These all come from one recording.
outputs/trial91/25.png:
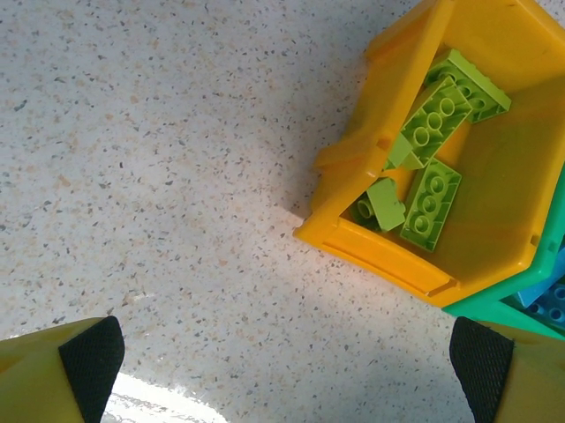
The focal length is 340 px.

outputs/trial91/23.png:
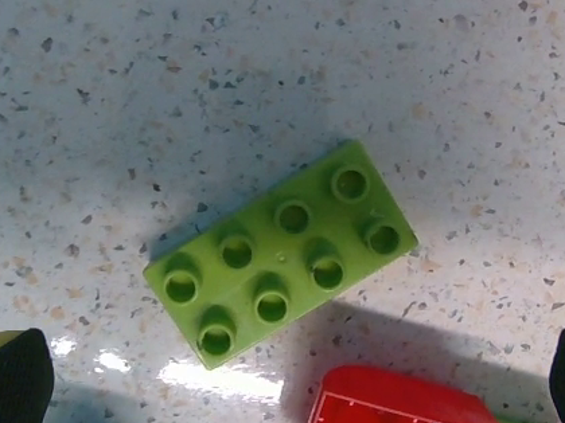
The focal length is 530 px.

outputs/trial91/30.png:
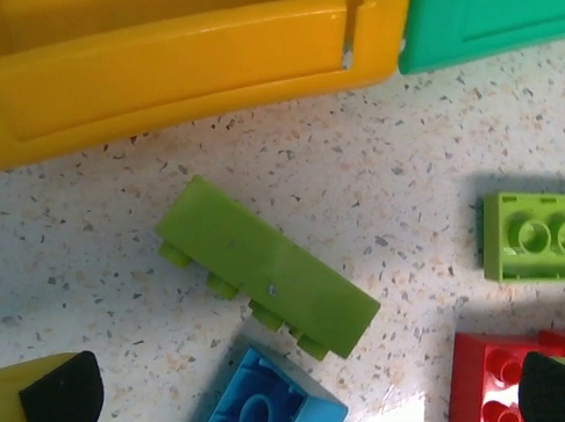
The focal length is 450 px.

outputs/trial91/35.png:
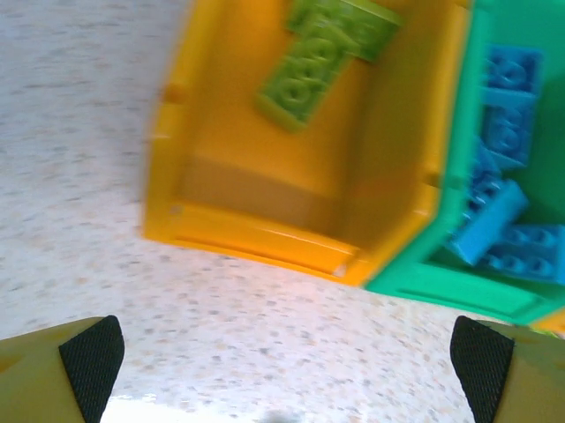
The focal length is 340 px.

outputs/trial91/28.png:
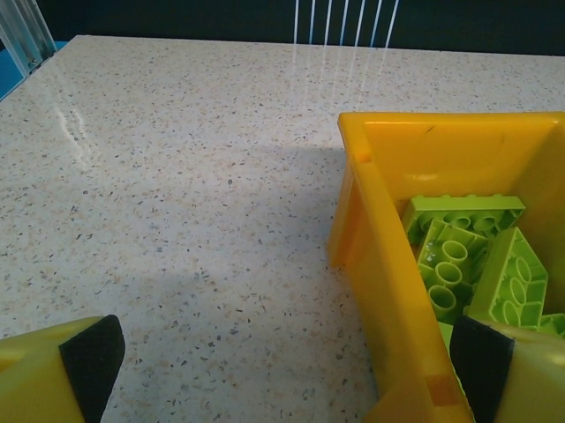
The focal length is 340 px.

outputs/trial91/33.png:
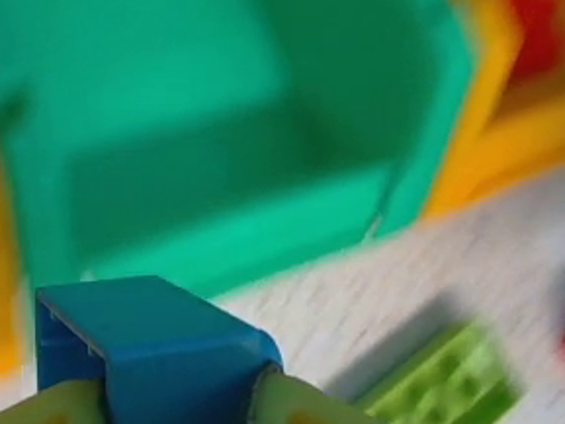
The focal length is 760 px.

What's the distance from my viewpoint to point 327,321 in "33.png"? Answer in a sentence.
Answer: From where the picture was taken, point 327,321 in "33.png" is about 26.0 centimeters away.
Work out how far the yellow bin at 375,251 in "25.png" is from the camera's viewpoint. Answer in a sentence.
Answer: Along the camera's viewing axis, the yellow bin at 375,251 in "25.png" is 20.5 centimeters out.
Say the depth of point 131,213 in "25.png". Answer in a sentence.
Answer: From the lens, point 131,213 in "25.png" is about 20.1 centimeters away.
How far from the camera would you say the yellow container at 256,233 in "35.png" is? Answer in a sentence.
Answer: Looking through the camera, the yellow container at 256,233 in "35.png" is about 16.6 centimeters away.
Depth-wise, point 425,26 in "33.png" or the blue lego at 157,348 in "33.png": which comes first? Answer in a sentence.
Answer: Comparing how far point 425,26 in "33.png" and the blue lego at 157,348 in "33.png" are from the camera, the nearer is the blue lego at 157,348 in "33.png".
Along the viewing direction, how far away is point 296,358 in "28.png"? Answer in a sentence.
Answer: The camera is separated from point 296,358 in "28.png" by 16.3 centimeters.
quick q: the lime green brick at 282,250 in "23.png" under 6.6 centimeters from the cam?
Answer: nope
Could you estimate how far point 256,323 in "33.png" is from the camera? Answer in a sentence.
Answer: The depth of point 256,323 in "33.png" is 25.0 centimeters.
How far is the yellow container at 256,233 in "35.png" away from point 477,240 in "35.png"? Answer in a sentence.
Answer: Measured in 3D, the distance from the yellow container at 256,233 in "35.png" to point 477,240 in "35.png" is 13.7 centimeters.
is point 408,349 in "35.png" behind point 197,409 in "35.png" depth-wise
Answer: yep
